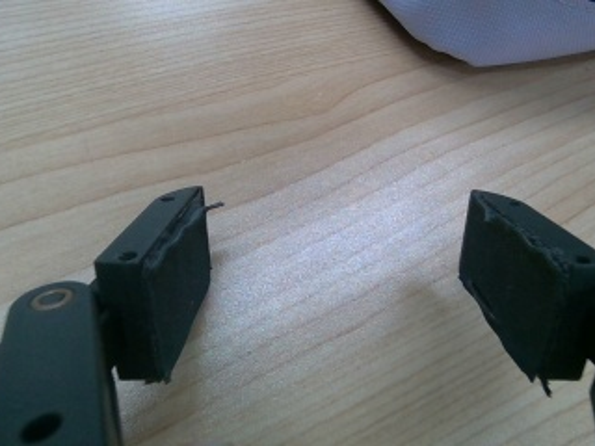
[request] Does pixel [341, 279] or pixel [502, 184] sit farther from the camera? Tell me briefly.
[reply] Pixel [502, 184].
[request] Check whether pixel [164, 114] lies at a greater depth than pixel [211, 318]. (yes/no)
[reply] yes
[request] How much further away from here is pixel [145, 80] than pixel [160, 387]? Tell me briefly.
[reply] Approximately 0.042 m.
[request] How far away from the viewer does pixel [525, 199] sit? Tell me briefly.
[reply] About 0.129 m.
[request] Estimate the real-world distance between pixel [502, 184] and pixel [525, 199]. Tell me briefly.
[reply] Around 0.008 m.
